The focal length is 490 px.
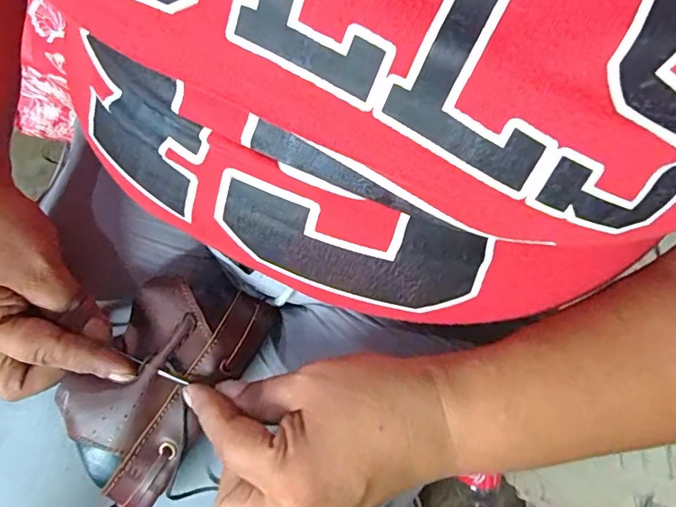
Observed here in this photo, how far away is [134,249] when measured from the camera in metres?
0.292

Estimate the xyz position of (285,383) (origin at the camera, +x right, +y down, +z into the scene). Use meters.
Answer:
(-0.027, 0.062, 0.244)

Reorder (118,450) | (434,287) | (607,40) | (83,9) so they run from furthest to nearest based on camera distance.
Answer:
(118,450)
(434,287)
(83,9)
(607,40)

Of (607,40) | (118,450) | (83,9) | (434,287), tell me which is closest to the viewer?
(607,40)

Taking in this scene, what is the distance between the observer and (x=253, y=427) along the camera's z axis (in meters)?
0.227

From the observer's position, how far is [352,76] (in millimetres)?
132

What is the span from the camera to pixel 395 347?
11.28 inches

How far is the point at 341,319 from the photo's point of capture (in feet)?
0.974

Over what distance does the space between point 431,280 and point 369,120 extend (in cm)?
9.2

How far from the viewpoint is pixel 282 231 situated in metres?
0.202

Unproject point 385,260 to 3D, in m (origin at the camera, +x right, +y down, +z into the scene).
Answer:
(0.018, 0.002, 0.203)

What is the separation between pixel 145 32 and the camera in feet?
0.462

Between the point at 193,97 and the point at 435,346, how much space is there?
19.4cm

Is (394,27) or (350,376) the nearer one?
(394,27)

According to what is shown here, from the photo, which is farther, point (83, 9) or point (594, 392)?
point (594, 392)

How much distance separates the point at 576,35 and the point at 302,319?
0.225m

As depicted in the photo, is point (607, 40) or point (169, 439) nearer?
point (607, 40)

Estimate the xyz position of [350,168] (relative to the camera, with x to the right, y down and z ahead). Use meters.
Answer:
(0.004, -0.028, 0.162)

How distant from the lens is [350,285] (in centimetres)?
21.7

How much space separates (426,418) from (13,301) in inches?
8.01

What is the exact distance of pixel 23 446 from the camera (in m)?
0.279

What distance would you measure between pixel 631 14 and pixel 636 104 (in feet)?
0.069

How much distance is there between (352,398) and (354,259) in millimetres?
63
